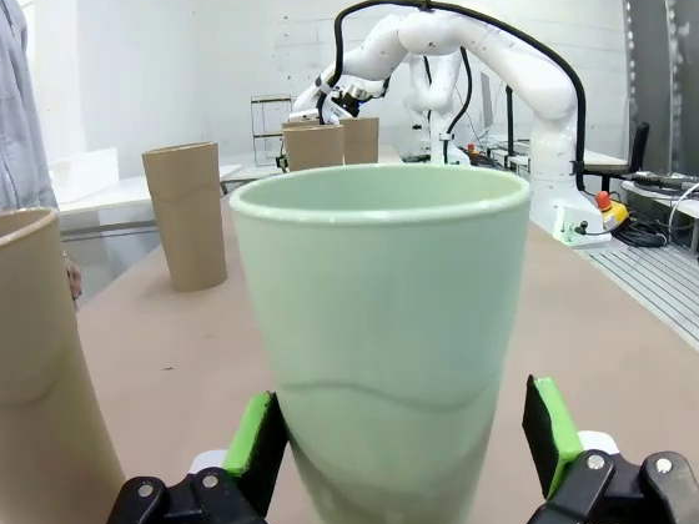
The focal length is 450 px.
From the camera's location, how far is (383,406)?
9.7cm

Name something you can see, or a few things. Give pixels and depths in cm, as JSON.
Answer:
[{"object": "pale mint-green tapered matte cup", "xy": [381, 352], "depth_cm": 9.0}]

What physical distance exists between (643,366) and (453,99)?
6.887ft

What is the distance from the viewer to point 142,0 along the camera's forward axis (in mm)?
2233

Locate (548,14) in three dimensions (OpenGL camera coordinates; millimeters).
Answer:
(1727, 2170, -3279)

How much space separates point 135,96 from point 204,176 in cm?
228.0

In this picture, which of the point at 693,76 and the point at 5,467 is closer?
the point at 5,467

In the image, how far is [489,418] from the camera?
0.118 m

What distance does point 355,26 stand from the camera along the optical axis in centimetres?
335.2

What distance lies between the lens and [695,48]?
244.4 cm

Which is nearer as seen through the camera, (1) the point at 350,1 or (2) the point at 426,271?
(2) the point at 426,271

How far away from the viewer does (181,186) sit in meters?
0.452

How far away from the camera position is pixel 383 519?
0.383 feet

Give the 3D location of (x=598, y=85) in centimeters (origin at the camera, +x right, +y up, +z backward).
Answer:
(226.6, 161.8, -348.6)

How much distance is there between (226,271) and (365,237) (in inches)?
18.56

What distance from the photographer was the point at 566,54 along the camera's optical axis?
3.404m

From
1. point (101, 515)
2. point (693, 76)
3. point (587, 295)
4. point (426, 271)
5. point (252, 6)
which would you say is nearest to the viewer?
point (426, 271)

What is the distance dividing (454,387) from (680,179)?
4.360 ft
